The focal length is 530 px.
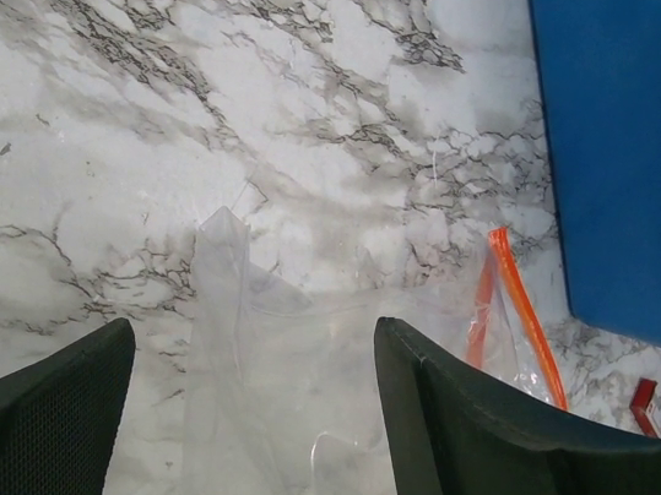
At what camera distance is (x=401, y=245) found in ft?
1.17

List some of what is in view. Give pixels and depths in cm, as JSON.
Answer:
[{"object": "bag", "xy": [296, 366], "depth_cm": 30.2}, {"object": "zip strip", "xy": [526, 308], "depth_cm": 44.4}]

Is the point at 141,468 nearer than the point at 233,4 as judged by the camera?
Yes

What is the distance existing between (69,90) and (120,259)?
77mm

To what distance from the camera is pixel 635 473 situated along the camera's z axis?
0.155 feet

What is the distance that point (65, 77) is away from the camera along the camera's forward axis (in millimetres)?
218

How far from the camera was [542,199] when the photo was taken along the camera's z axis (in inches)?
18.25

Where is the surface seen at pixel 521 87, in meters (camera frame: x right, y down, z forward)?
(0.150, -0.126, 0.438)

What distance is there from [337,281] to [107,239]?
139 millimetres

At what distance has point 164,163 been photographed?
0.814 feet

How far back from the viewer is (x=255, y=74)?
0.917 feet

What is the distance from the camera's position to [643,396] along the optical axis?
1.955 ft

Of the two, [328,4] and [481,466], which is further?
[328,4]

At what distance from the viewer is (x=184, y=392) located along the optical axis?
25.8cm

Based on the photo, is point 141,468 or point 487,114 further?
point 487,114

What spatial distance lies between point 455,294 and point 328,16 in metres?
0.21

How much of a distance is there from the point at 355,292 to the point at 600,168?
0.24 m

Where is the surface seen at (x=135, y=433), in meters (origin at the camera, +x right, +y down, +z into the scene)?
(-0.093, 0.088, 0.242)
